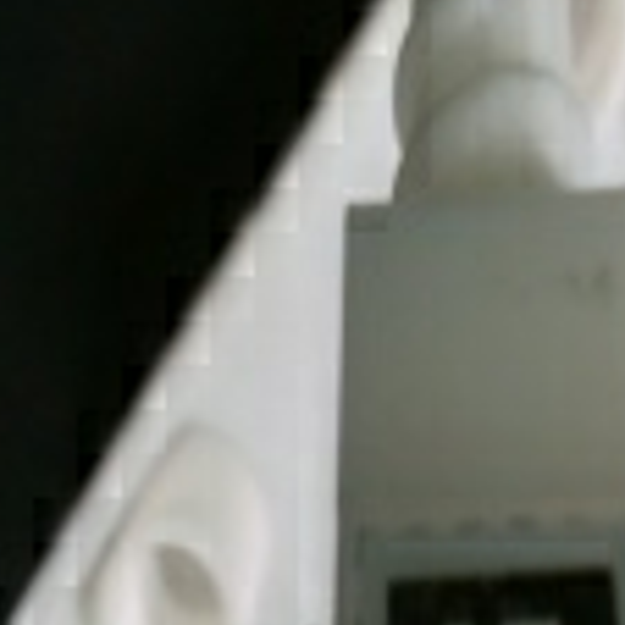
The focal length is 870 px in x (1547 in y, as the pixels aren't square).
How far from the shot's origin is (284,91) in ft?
0.688

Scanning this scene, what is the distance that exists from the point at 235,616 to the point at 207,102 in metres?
0.071

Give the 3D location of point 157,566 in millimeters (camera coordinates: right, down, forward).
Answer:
(-38, 35, 225)

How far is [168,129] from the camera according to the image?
0.709 ft

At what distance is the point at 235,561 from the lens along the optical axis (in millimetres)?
221

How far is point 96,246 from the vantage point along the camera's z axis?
224 millimetres

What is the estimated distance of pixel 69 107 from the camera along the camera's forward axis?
0.219 meters

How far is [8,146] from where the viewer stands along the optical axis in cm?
22.3

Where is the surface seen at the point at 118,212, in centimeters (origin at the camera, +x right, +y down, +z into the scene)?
(-4.6, -1.4, 22.2)

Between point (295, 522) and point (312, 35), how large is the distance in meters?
0.071

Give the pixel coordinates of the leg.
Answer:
(506, 351)

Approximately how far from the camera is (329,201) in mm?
210

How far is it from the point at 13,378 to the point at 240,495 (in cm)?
6.0

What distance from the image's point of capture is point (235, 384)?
0.731 ft

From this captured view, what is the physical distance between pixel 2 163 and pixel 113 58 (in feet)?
0.104
